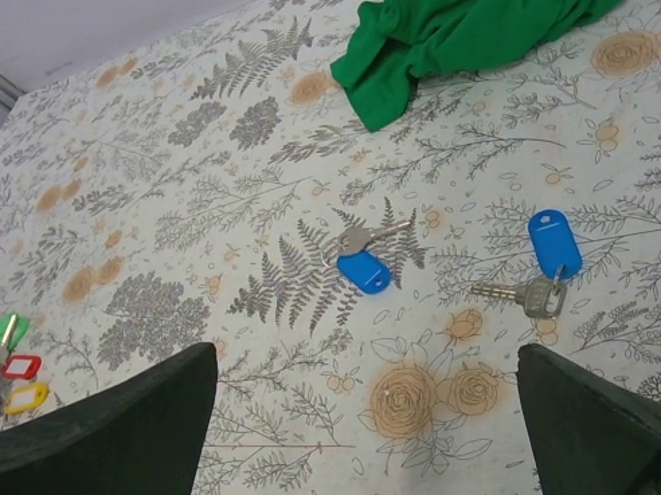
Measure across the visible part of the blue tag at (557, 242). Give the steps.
Real span ≈ 2.1 cm
Edge pixels: (536, 251), (573, 237)
Span in pixels = √((573 - 536)² + (251 - 237)²) = 40 px
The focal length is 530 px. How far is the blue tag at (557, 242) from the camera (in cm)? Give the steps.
Distance = focal length × real span / span in pixels = 530 × 2.1 / 40 = 27.8 cm
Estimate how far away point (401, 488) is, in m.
0.275
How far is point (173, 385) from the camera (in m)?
0.117
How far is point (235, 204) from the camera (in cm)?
44.6
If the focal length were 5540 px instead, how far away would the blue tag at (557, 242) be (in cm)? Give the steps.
Distance = focal length × real span / span in pixels = 5540 × 2.1 / 40 = 290.9 cm
